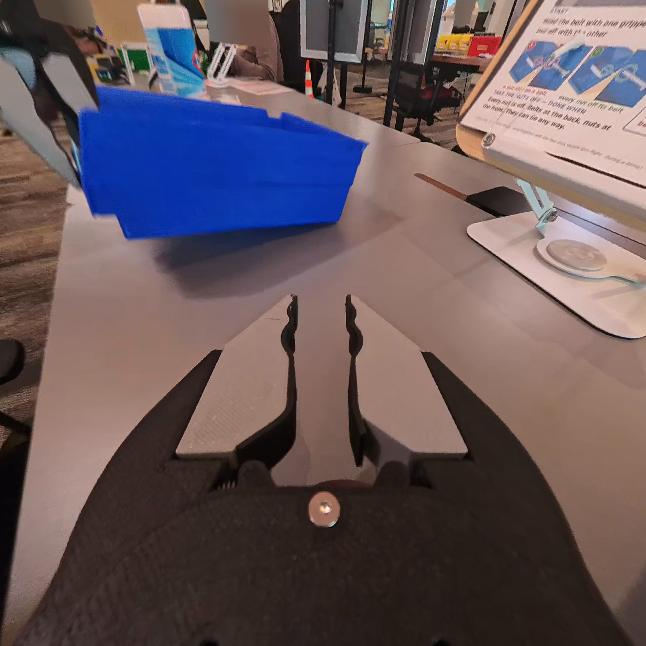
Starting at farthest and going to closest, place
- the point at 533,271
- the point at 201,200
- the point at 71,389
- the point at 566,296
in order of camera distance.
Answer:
the point at 533,271, the point at 566,296, the point at 201,200, the point at 71,389

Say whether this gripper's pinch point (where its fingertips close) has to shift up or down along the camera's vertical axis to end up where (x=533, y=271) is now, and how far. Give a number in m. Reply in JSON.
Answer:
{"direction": "up", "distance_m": 0.047}

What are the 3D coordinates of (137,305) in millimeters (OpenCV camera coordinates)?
(-194, -19, 284)

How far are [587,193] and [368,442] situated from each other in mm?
286

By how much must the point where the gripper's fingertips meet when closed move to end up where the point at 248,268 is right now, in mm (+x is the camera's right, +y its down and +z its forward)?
(-90, -51, 175)

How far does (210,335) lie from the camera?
259 mm

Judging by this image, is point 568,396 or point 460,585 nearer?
point 460,585

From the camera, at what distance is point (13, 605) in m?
0.139

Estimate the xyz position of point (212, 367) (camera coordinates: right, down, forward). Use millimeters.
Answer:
(-35, 14, 87)

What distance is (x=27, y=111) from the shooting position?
8.79 inches

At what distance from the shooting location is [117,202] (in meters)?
0.231

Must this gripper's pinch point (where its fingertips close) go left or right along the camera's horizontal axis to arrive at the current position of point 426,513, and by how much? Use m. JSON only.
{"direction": "right", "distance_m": 0.019}

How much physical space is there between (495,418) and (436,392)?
0.015 meters

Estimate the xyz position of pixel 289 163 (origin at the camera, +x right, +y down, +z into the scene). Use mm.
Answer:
(-36, -173, 293)

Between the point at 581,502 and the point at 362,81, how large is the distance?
6566 mm

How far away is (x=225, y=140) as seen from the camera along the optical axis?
24.2cm

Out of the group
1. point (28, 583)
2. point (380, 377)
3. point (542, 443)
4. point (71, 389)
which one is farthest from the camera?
point (71, 389)

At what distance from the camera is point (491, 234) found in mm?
379

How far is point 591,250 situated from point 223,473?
47.1 centimetres

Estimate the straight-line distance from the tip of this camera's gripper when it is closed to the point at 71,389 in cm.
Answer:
22.4

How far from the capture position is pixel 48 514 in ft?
0.538

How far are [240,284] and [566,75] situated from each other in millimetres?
365

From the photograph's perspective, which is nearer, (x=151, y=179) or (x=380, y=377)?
(x=380, y=377)

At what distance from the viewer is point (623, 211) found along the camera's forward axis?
206mm

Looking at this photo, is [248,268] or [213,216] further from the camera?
[248,268]

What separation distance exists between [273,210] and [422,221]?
0.225 metres

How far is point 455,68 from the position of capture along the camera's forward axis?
2.233 m
